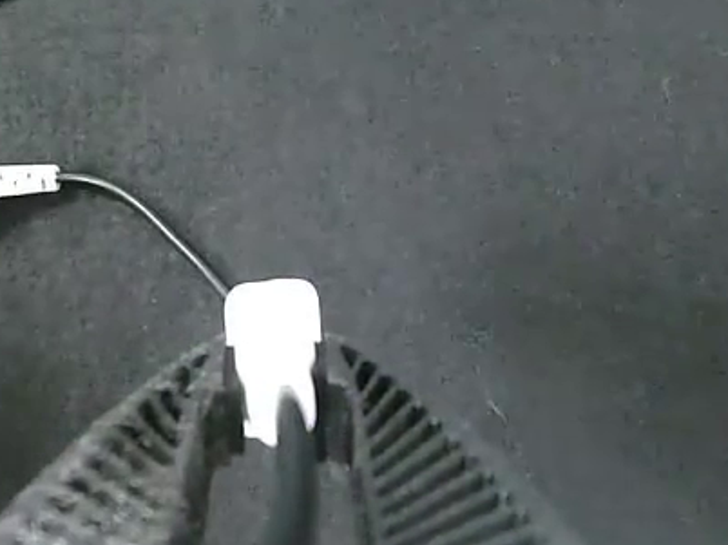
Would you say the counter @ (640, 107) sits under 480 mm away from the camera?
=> Yes.
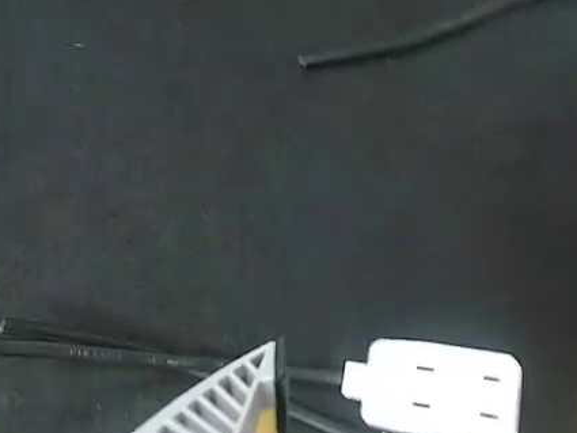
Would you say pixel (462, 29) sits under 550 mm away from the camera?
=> Yes.
